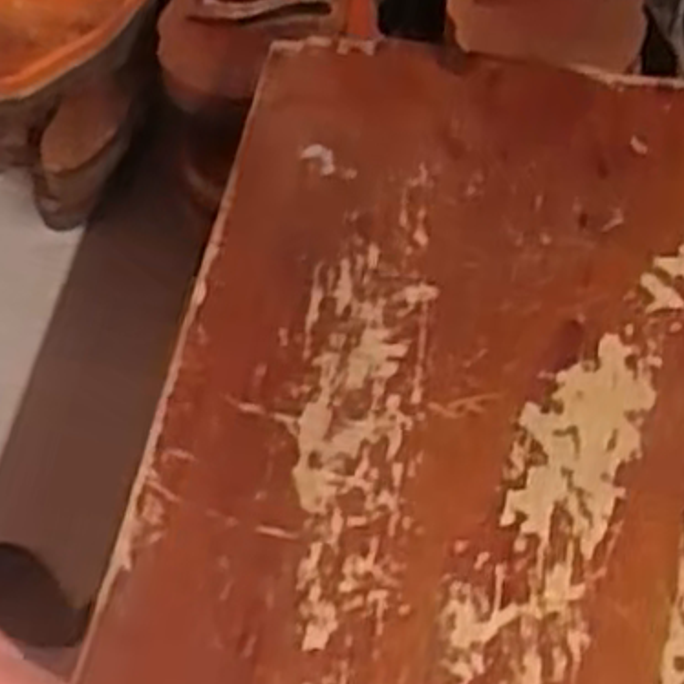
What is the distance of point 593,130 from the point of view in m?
0.473

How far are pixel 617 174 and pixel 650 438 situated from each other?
0.347 ft

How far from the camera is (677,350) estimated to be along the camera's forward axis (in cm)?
42.3

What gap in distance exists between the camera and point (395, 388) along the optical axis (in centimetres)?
41.7

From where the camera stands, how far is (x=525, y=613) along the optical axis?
1.238ft

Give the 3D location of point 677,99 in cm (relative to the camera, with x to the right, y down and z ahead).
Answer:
(12.7, -9.1, 47.7)

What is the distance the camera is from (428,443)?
40.7 cm

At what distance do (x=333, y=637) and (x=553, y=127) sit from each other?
0.207m

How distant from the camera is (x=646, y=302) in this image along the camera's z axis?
0.432m

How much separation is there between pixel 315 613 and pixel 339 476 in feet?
0.139

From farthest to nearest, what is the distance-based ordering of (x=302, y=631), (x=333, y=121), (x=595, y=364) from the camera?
(x=333, y=121) > (x=595, y=364) > (x=302, y=631)

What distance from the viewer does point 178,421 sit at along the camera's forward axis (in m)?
0.413

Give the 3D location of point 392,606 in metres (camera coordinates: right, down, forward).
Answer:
(0.015, 0.076, 0.380)

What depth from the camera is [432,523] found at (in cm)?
39.1

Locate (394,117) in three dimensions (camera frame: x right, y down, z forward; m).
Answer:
(0.019, -0.083, 0.476)

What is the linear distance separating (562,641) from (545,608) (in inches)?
0.41

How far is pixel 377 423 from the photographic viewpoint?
16.12 inches

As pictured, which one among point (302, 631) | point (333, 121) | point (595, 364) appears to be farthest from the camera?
point (333, 121)

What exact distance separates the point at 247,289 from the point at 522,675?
154 millimetres

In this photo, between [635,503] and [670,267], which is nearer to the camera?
[635,503]

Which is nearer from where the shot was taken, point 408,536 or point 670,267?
point 408,536

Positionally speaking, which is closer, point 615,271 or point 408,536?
point 408,536

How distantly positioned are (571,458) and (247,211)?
14.2 centimetres
